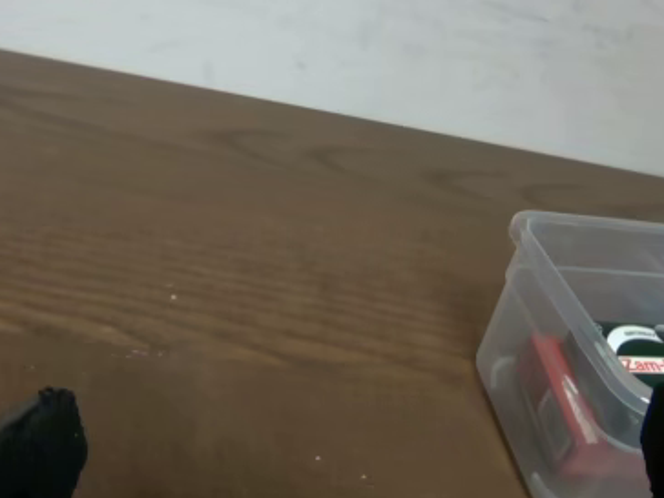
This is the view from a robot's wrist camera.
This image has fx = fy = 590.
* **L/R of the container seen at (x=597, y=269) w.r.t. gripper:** right
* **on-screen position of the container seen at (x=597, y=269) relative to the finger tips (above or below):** above
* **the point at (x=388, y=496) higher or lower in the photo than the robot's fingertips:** lower
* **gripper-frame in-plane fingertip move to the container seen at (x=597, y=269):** 14.5 cm right, 11.2 cm down
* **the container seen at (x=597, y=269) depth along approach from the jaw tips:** 22.3 cm
